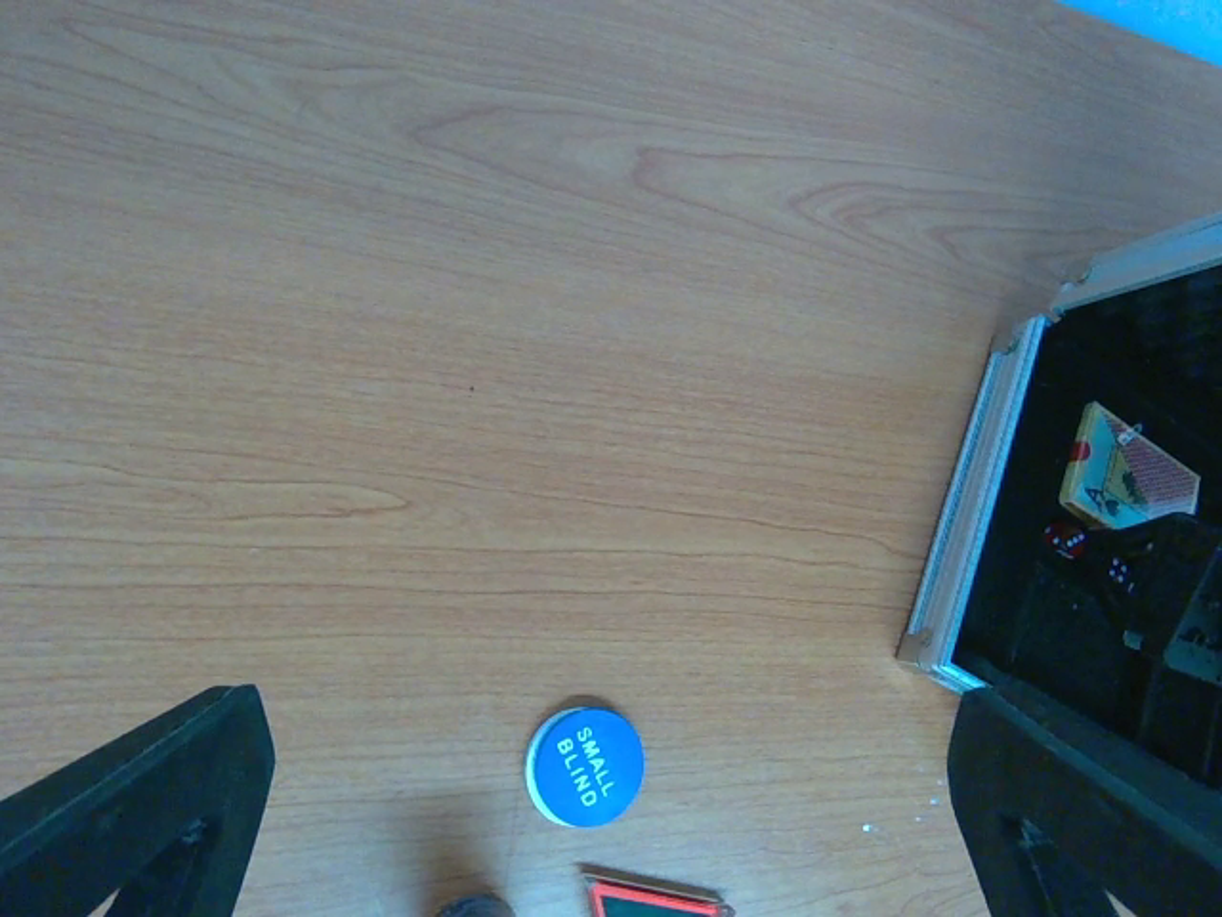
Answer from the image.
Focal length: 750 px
Check whether the width of the blue token is under 3 cm. Format: JSON
Answer:
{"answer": false}
